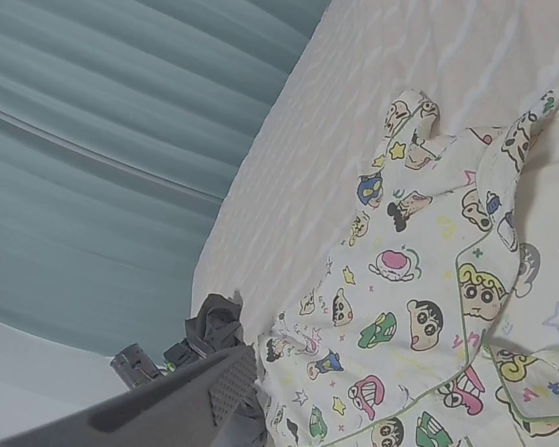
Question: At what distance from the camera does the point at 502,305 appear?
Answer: 8.2 inches

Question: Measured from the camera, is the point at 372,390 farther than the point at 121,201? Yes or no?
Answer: no

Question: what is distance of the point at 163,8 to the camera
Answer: 54.0 inches

